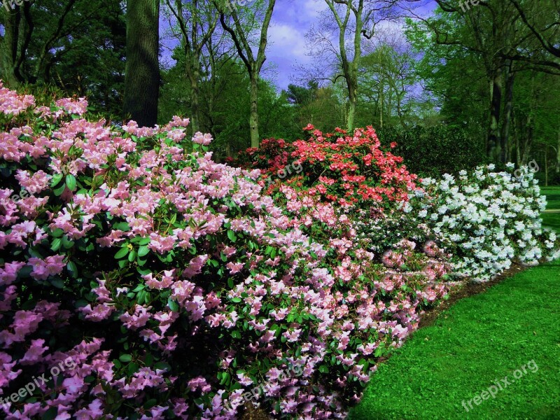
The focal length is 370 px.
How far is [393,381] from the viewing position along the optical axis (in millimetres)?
3902

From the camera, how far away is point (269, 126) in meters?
25.1

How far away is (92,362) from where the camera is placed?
2135mm

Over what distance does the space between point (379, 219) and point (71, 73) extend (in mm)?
21752

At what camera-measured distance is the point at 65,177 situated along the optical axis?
7.41 feet

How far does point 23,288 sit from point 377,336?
3589 millimetres

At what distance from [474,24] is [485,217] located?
444 inches

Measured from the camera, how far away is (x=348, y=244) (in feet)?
16.5

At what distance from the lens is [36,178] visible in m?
2.16

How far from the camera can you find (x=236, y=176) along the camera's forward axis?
12.1ft

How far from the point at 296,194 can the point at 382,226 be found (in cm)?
164

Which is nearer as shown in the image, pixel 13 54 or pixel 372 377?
pixel 372 377

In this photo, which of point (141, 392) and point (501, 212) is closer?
point (141, 392)

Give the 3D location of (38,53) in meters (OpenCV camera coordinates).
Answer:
(-13.08, -8.46, 19.88)

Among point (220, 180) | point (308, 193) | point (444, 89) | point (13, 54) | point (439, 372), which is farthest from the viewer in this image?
point (444, 89)

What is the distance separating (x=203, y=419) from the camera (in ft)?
8.70

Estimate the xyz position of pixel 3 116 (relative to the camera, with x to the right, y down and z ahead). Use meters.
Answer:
(-1.76, -0.59, 2.34)

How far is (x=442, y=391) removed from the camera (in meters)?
3.63

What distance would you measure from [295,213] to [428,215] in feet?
10.0

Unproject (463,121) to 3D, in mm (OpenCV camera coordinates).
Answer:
(14157, -6848, 28422)

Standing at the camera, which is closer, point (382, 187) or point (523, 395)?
point (523, 395)

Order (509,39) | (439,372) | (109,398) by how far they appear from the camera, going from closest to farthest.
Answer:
1. (109,398)
2. (439,372)
3. (509,39)

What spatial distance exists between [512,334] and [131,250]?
15.7ft
